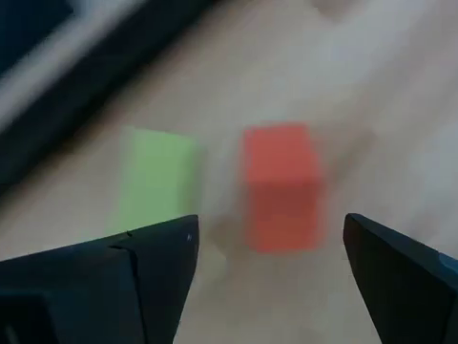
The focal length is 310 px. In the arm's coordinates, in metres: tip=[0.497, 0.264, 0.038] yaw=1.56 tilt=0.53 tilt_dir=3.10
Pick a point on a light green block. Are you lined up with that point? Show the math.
Light green block: at (158, 182)
Spot straight below the gripper: (267, 229)
Gap right in the picture ≈ -0.049 m
Gap up in the picture ≈ 0.022 m
Picture right, in the arm's axes = (cos(yaw), sin(yaw)) = (cos(1.56), sin(1.56)) = (0.011, 1.000)
Picture up, in the arm's axes = (-sin(yaw), cos(yaw)) = (-1.000, 0.011)
Move = gap right × picture right + gap up × picture up = -0.049 × (0.011, 1.000) + 0.022 × (-1.000, 0.011) = (-0.023, -0.049) m
New position = tip + move = (0.497, 0.264) + (-0.023, -0.049) = (0.474, 0.215) m
Length of the move = √((-0.023)² + (-0.049)²) = 0.054 m
Lined up (within 0.02 m)? 0.054 ≥ 0.02, so no
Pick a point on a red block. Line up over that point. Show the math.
Red block: at (281, 186)
Spot straight below the gripper: (267, 229)
Gap right in the picture ≈ 0.006 m
Gap up in the picture ≈ 0.018 m
Picture right, in the arm's axes = (cos(yaw), sin(yaw)) = (cos(1.56), sin(1.56)) = (0.011, 1.000)
Picture up, in the arm's axes = (-sin(yaw), cos(yaw)) = (-1.000, 0.011)
Move = gap right × picture right + gap up × picture up = 0.006 × (0.011, 1.000) + 0.018 × (-1.000, 0.011) = (-0.018, 0.006) m
New position = tip + move = (0.497, 0.264) + (-0.018, 0.006) = (0.479, 0.270) m
Length of the move = √((-0.018)² + 0.006²) = 0.019 m
Lined up to begin with (within 0.02 m)? 0.019 < 0.02, so yes
